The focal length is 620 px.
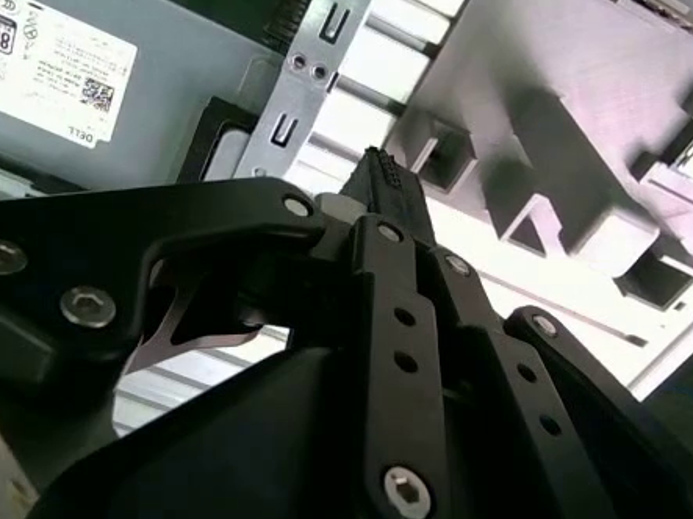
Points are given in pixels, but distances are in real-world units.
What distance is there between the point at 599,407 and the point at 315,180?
0.310m

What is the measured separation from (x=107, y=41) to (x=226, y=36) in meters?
0.039

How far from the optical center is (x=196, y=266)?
4.04 inches

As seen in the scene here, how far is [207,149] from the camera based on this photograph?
0.668 ft

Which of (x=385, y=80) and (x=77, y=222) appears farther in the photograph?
(x=385, y=80)

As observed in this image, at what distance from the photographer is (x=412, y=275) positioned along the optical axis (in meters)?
0.112

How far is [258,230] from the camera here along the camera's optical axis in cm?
10.7

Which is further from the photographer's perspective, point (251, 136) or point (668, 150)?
point (668, 150)

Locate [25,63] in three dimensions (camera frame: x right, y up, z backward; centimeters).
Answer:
(-10.6, 6.5, -19.9)

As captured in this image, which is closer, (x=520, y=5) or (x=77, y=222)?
(x=77, y=222)

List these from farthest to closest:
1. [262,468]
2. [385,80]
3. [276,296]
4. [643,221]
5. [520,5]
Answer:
[385,80] → [520,5] → [643,221] → [276,296] → [262,468]

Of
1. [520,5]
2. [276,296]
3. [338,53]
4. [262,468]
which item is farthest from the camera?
[520,5]

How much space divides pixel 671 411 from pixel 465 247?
160.3cm

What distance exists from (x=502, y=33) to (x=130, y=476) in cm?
33.1

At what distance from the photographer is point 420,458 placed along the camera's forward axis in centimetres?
7.1

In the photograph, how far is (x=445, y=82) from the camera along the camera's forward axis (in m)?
0.355

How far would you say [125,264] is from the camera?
0.085 meters

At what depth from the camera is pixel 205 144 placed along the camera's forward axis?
20.3 centimetres

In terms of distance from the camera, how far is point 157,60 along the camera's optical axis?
19.8cm

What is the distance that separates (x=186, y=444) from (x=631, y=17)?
1.148 ft

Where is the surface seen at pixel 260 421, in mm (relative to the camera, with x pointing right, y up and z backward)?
(-11, -20, -77)

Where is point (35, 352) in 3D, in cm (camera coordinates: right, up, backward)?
(-3.5, -1.1, -7.0)
